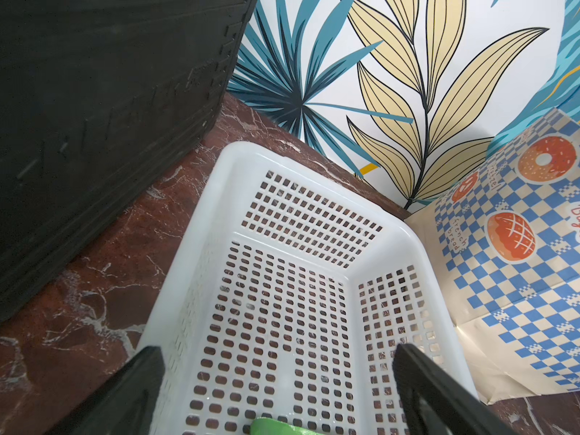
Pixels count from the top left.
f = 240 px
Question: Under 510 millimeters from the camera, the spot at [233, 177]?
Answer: Yep.

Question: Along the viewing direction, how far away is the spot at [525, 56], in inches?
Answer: 16.3 inches.

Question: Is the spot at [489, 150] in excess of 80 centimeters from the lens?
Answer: Nope.

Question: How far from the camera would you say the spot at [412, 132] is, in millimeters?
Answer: 515 millimeters.

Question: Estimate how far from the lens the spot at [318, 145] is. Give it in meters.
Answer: 0.561 meters.

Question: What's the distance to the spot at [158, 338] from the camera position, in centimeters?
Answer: 12.1 centimeters.

